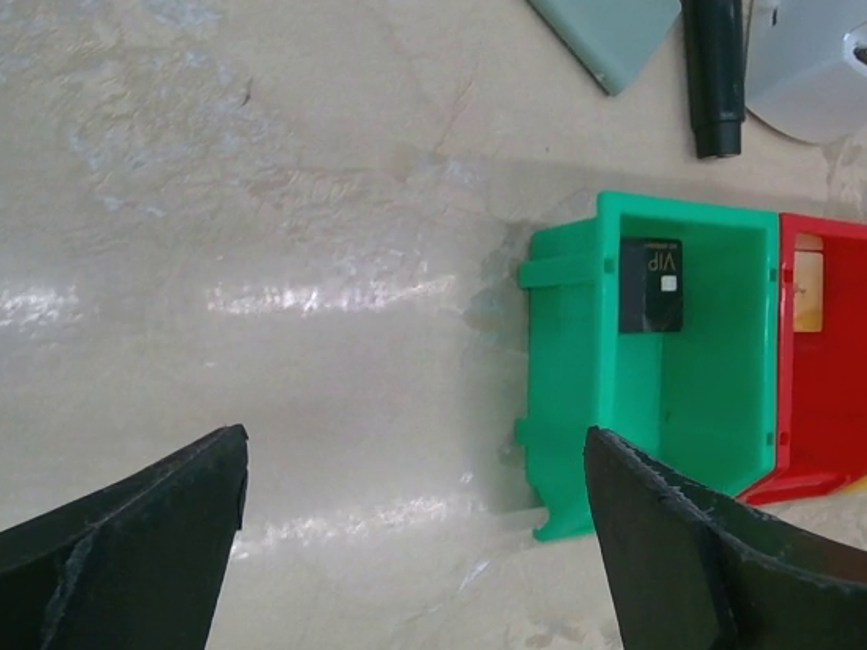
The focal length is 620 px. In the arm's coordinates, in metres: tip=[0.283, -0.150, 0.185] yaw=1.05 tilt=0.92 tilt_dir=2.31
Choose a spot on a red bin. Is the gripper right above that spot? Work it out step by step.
Red bin: pixel (844, 269)
Going straight down, the gripper lands at: (296, 392)
Error right in the image ≈ 0.351 m
Error up in the image ≈ 0.076 m
Image right, in the arm's axes = (cos(yaw), sin(yaw)) = (cos(1.05), sin(1.05)) = (0.498, 0.867)
Image up, in the arm's axes = (-sin(yaw), cos(yaw)) = (-0.867, 0.498)
Move = error right · image right + error up · image up = 0.351 · (0.498, 0.867) + 0.076 · (-0.867, 0.498) = (0.109, 0.342) m
Goal = tip + move = (0.283, -0.150) + (0.109, 0.342) = (0.392, 0.192) m
Length of the move = √(0.109² + 0.342²) = 0.359 m
Lined up (within 0.02 m)? 0.359 ≥ 0.02, so no
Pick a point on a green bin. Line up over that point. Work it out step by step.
Green bin: pixel (686, 394)
Going straight down, the gripper lands at: (296, 392)
Error right in the image ≈ 0.226 m
Error up in the image ≈ -0.005 m
Image right, in the arm's axes = (cos(yaw), sin(yaw)) = (cos(1.05), sin(1.05)) = (0.498, 0.867)
Image up, in the arm's axes = (-sin(yaw), cos(yaw)) = (-0.867, 0.498)
Move = error right · image right + error up · image up = 0.226 · (0.498, 0.867) + (-0.005) · (-0.867, 0.498) = (0.117, 0.193) m
Goal = tip + move = (0.283, -0.150) + (0.117, 0.193) = (0.400, 0.043) m
Length of the move = √(0.117² + 0.193²) = 0.226 m
Already lined up (within 0.02 m)? 0.226 ≥ 0.02, so no
